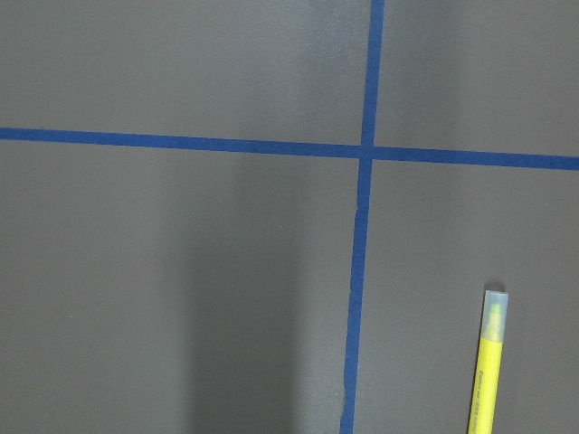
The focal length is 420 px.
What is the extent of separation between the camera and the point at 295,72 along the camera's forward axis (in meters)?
0.33

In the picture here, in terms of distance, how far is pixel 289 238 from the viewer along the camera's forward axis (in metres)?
0.33

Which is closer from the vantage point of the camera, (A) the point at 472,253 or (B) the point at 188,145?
(A) the point at 472,253

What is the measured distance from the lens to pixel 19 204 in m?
0.35

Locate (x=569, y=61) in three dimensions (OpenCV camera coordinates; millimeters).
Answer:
(208, -115, 308)

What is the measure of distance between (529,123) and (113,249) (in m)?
0.34

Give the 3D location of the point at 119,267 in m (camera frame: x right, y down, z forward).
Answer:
(-0.139, 0.042, 0.343)

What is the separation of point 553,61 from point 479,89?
0.188 ft

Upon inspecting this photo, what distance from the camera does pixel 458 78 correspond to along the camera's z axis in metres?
0.32

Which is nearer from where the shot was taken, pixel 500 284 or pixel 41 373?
pixel 500 284

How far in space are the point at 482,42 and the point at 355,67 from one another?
9.6cm

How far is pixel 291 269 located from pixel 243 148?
103 mm

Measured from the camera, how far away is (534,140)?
31.1cm

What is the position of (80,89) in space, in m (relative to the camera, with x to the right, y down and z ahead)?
(-0.173, -0.104, 0.345)

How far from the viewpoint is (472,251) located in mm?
316

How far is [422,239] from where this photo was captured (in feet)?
1.05

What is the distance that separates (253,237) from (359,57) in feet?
0.53

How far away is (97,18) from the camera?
0.34m

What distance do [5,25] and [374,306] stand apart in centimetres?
38.6

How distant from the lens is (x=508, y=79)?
0.31 m

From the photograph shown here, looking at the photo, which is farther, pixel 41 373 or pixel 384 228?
pixel 41 373
